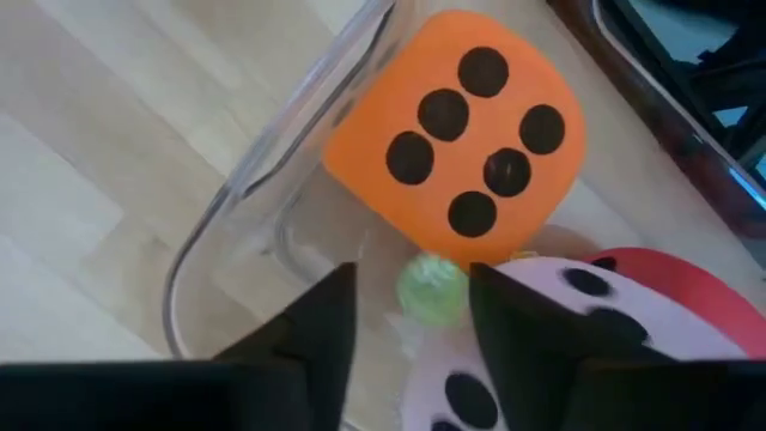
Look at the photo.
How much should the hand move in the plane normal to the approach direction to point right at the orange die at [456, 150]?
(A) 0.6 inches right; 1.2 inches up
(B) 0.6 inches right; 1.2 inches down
(A)
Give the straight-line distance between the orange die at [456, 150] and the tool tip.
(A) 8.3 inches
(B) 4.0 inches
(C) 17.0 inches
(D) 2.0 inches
(D)
